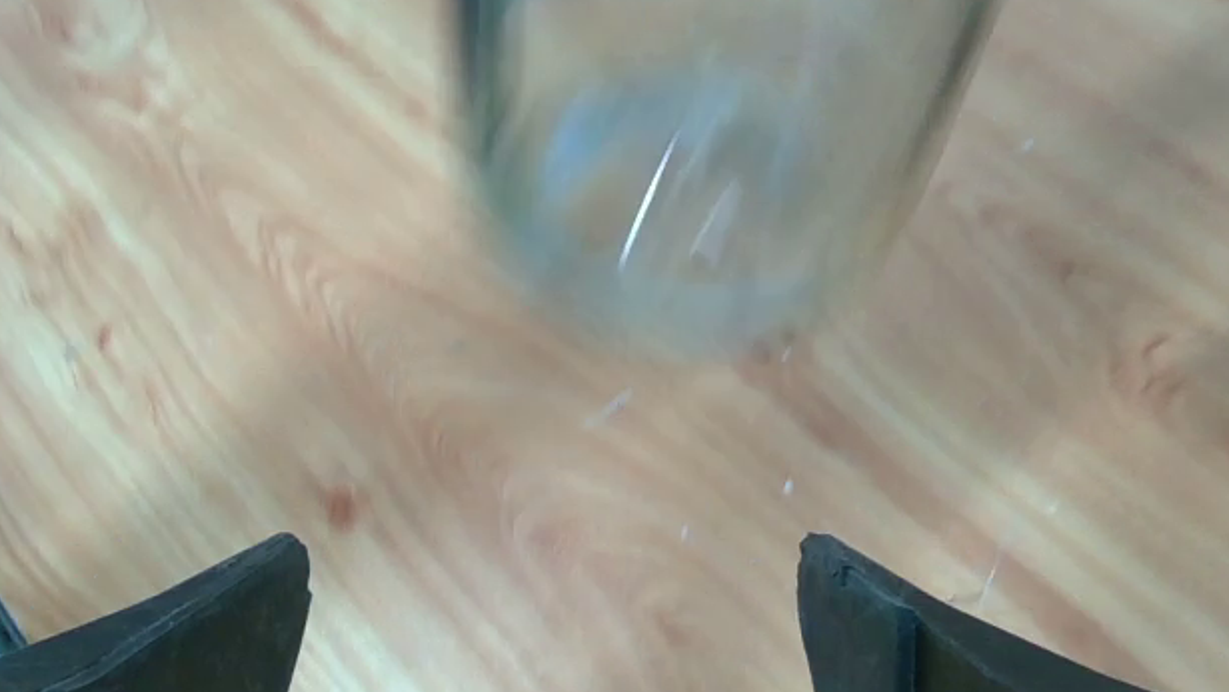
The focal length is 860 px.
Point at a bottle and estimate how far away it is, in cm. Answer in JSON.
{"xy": [708, 109], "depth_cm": 36.2}
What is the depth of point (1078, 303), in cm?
31.8
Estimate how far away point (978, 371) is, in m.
0.312
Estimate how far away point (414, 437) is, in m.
0.323
